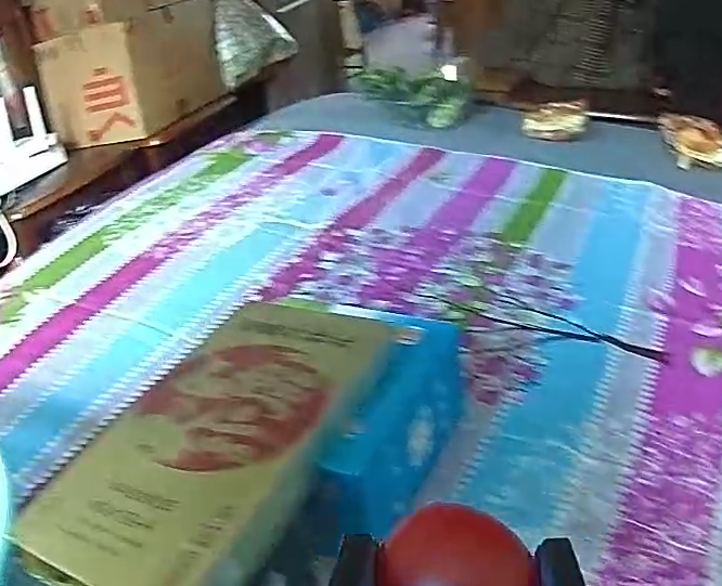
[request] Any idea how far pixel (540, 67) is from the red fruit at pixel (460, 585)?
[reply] Estimated: 190.2 cm.
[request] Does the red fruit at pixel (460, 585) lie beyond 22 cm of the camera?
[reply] No.
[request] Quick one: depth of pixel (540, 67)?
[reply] I'd say 179.9 cm.
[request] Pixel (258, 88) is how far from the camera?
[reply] Looks like 215.5 cm.
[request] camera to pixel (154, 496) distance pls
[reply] Close to 31.1 cm.
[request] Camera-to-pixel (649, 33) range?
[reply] The camera is 159.1 cm from pixel (649, 33).
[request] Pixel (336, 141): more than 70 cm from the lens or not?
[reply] Yes.
